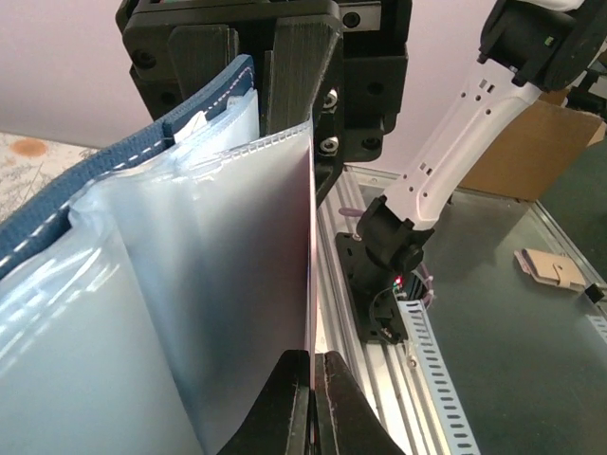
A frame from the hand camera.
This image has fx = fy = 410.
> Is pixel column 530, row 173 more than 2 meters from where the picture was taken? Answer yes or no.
no
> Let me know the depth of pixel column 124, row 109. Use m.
Depth: 0.70 meters.
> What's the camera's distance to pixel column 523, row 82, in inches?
15 inches or so.
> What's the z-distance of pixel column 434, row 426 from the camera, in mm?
Its depth is about 477 millimeters.
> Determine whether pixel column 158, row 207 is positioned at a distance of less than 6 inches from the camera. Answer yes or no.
yes
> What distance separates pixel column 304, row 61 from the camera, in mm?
About 120 millimeters.
